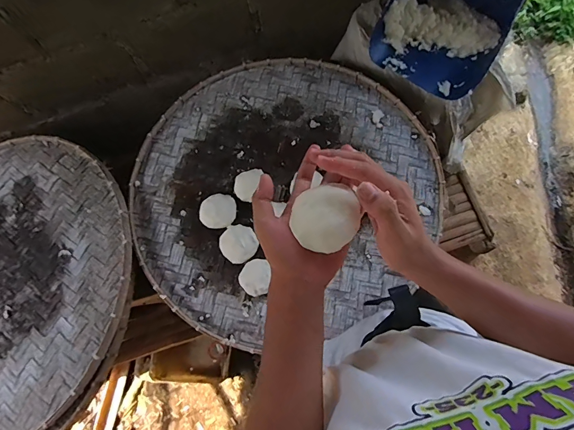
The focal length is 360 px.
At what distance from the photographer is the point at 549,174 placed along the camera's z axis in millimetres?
1596

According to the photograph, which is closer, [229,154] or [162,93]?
[229,154]

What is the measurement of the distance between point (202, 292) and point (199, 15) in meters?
0.650

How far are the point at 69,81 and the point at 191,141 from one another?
1.093 ft

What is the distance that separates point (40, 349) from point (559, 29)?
8.014ft

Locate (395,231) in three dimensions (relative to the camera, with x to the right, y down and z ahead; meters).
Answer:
(0.097, 0.014, 0.310)

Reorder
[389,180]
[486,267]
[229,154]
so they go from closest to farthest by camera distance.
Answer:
1. [389,180]
2. [229,154]
3. [486,267]

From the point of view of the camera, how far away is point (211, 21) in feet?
2.948

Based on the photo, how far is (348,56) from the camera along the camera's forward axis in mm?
1016

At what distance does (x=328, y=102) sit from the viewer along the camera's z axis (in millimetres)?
905

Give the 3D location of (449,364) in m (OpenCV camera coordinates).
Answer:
(0.142, 0.130, 0.300)

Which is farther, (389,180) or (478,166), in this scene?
(478,166)

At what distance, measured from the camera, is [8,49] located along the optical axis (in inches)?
31.50

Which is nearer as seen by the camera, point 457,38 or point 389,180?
point 389,180

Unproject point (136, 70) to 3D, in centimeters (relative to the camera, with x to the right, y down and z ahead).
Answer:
(-39.2, -37.9, 96.7)

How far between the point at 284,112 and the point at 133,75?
42.3 centimetres

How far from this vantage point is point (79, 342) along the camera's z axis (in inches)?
30.02

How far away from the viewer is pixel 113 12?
0.804m

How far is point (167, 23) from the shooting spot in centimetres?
86.1

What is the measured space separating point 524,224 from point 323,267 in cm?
145.6

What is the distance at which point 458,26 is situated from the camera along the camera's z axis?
927 millimetres

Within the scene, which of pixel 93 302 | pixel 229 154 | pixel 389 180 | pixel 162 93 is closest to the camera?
pixel 389 180

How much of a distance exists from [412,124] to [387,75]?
17.0 cm
